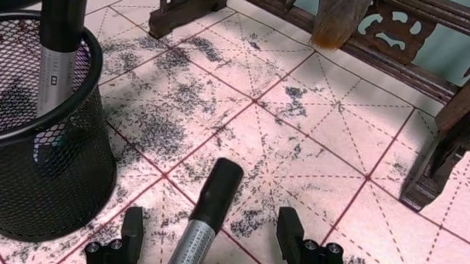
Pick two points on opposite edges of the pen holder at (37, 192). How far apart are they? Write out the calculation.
True span ≈ 12.1 cm
Opposite edges: (2, 13), (29, 240)
Apparent span = √((29 - 2)² + (240 - 13)²) = 229 px
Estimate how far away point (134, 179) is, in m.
0.21
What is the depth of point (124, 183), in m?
0.21
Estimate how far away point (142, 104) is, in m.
0.26
